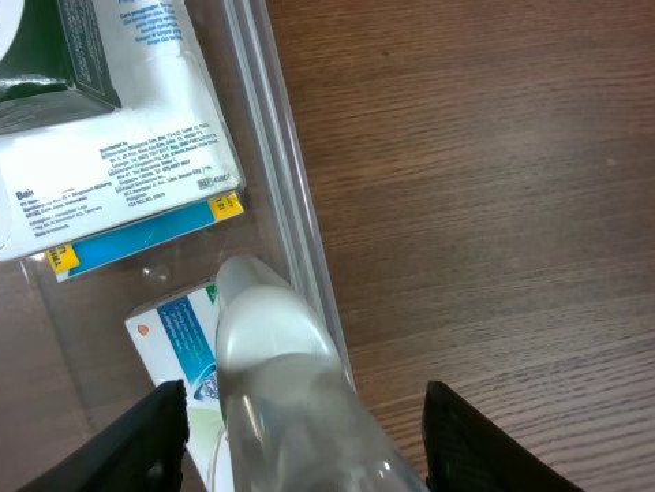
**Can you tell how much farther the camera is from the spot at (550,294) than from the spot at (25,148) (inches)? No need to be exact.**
5 in

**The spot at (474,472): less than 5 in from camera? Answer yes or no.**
yes

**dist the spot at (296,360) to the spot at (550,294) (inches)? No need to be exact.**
8 in

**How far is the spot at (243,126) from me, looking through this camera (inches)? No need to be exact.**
8 in

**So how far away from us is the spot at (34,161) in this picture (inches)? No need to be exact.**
5 in

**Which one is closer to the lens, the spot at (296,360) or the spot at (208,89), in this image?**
the spot at (296,360)

